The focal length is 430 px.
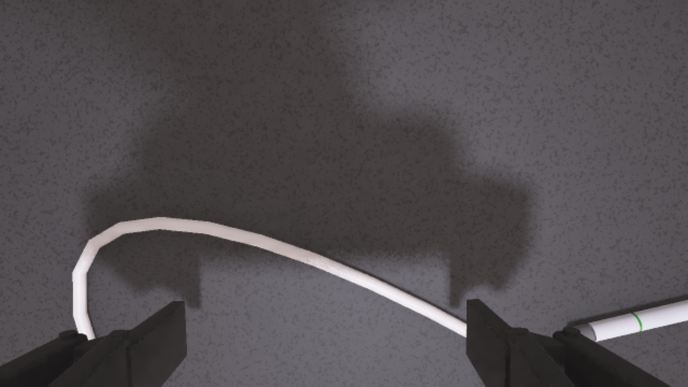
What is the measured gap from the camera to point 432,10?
179 mm

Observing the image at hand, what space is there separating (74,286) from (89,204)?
3.6 cm

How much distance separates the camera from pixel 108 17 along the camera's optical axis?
181 mm

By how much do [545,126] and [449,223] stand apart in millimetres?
58

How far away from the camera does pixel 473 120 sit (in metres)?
0.183

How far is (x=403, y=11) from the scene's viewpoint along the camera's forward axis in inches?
7.05

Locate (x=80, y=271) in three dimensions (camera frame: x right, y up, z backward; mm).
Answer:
(-115, -34, -186)

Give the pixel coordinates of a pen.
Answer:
[635,321]

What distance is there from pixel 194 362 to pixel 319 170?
10.5 centimetres

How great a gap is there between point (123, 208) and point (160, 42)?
74 mm

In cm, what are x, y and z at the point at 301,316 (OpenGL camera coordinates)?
(-1.9, -5.5, -19.2)

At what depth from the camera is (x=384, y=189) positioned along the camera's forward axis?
0.186 meters

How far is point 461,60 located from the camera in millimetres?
180

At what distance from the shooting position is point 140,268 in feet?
0.626

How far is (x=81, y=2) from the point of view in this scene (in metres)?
0.181
